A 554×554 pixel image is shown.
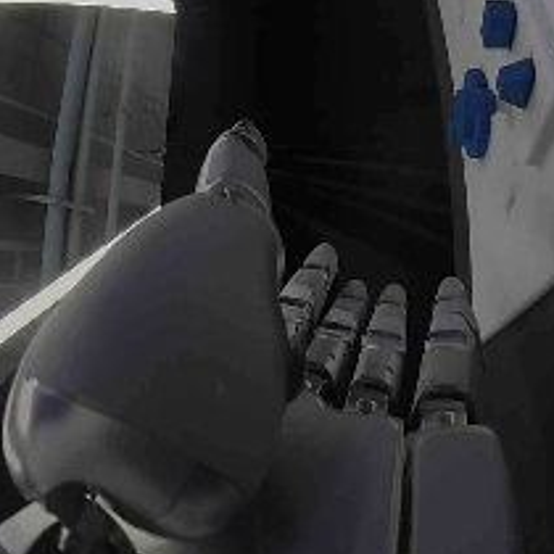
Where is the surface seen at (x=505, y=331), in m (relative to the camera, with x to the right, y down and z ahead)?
(0.145, 0.034, 0.212)

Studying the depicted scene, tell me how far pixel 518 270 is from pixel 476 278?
88 mm

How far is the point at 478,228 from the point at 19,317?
1717 millimetres

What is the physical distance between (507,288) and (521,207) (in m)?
0.043

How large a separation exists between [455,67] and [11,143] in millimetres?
2612

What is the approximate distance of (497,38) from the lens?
0.148 m

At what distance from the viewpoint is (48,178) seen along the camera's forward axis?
2.313m

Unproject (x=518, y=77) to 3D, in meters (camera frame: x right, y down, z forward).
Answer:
(0.110, -0.063, 0.133)

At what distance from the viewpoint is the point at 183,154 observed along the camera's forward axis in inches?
60.85

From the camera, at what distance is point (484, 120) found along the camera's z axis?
0.214m

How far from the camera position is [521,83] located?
133mm

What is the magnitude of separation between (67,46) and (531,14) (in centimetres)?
288.1

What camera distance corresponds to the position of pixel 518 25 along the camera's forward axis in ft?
0.450

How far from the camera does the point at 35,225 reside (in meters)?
2.305

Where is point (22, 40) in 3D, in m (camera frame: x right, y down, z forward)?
(-1.697, -1.204, 1.772)

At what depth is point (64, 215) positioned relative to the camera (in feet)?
7.367

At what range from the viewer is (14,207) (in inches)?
82.30
